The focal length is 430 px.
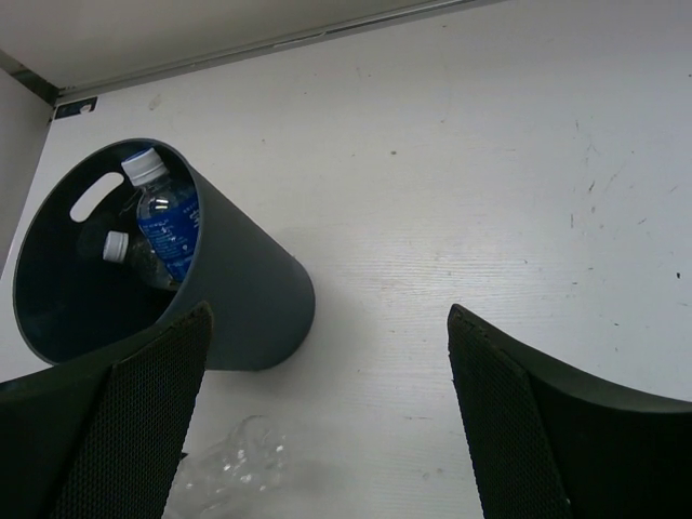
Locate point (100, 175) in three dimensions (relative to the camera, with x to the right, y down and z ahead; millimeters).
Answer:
(-226, -83, 385)

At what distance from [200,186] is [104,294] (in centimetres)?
18.4

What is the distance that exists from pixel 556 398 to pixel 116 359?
90 mm

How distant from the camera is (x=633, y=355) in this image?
39.7 centimetres

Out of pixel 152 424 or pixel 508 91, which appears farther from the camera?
pixel 508 91

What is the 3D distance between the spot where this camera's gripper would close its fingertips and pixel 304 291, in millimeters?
345

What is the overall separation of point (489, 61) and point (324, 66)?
24.1 centimetres

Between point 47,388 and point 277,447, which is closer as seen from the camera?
point 47,388

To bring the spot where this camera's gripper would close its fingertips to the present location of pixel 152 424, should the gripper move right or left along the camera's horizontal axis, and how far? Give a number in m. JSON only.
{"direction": "left", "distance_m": 0.043}

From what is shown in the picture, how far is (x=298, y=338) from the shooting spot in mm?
502

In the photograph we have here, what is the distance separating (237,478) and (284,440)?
73 mm

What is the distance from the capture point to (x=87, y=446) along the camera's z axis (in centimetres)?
8.0

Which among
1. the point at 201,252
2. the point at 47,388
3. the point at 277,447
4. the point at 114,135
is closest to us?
the point at 47,388

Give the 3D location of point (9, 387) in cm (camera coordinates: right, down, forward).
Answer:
(-5.9, 2.1, 7.4)

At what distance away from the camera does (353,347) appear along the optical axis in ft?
1.612

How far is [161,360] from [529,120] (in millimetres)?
516

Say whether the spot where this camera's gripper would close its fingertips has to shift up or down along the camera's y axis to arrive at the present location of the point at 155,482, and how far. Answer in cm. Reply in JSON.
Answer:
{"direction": "down", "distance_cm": 3.9}

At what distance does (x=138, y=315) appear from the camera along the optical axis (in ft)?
1.432

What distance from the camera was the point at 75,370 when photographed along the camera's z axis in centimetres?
8.8

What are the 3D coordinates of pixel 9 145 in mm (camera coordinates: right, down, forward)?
(-674, -241, 837)

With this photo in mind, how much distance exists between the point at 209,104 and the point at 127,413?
2.308 ft

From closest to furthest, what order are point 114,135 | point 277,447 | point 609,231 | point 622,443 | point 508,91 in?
point 622,443 → point 609,231 → point 277,447 → point 508,91 → point 114,135

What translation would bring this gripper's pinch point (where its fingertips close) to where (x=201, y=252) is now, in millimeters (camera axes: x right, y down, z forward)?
(-96, -26, 151)

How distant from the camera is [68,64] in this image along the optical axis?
0.812 meters

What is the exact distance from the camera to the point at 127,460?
0.308 feet

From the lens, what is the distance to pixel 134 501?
0.320ft

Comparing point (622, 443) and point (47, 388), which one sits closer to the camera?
point (622, 443)
